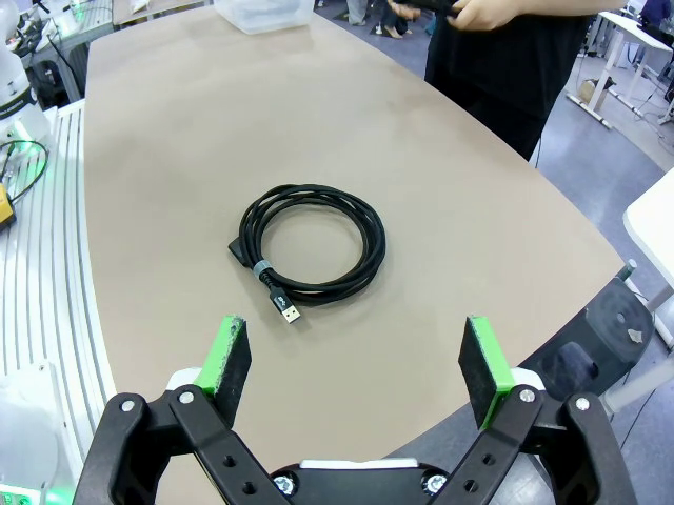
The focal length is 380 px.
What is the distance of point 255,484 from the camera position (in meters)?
0.07

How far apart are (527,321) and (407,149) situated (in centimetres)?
28.3

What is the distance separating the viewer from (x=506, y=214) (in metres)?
0.45

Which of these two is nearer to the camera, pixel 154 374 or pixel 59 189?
pixel 154 374

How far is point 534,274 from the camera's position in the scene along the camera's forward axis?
0.40 metres

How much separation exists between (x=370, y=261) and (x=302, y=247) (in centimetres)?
7.6

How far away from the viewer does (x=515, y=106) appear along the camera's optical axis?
67.9 centimetres

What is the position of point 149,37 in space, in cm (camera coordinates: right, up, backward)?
(-48.6, 58.0, -76.6)

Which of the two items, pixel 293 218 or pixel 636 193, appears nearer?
pixel 293 218

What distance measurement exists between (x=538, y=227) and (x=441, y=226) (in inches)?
5.39

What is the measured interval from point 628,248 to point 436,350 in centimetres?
199.4

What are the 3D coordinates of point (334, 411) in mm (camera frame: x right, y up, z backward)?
(-3, -124, -300)

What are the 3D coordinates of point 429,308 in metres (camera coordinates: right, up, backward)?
(0.089, -0.044, -0.363)

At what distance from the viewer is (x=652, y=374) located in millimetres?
581

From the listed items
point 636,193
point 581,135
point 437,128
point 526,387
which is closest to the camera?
point 526,387

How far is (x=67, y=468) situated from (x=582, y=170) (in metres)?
2.66

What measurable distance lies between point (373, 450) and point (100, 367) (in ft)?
1.29

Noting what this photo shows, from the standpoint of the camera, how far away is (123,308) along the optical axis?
1.119 feet

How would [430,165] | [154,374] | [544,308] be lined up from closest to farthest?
1. [154,374]
2. [544,308]
3. [430,165]

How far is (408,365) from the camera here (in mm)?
328

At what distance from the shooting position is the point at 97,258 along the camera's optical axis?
37.4 cm

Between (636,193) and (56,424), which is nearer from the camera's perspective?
(56,424)

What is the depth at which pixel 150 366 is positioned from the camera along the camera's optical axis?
310 millimetres
